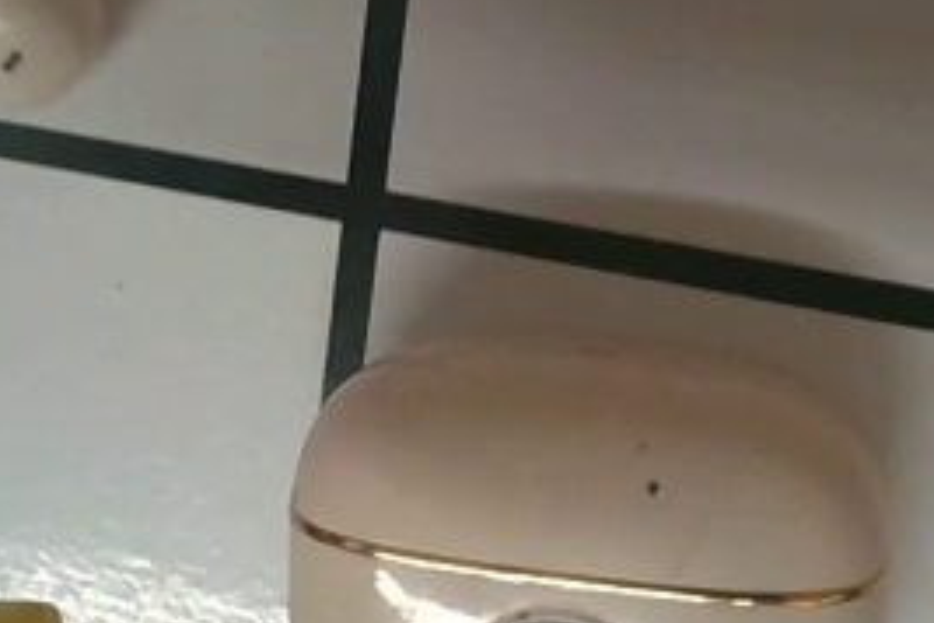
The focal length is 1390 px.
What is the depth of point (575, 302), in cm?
13.3
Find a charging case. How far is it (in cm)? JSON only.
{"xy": [592, 561], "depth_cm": 11.5}
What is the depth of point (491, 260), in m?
0.134
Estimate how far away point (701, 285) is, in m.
0.131
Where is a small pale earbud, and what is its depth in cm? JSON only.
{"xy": [19, 19], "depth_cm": 12.6}
